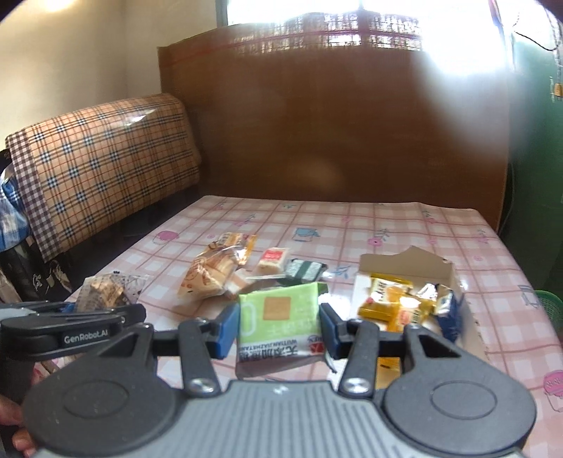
Q: Nearer to camera: the green wafer packet at column 280, row 317, or the spot at column 490, row 228? If something is missing from the image, reply "none".
A: The green wafer packet at column 280, row 317.
Q: Give a pixel on a dark green pack, and its distance along the optical axis in inches. If something is missing from the image, reply "none".
A: column 304, row 269, 15.2 in
Q: is there a yellow-orange cracker bag here
A: Yes.
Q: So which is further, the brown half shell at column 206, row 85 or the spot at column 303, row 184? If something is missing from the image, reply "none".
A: none
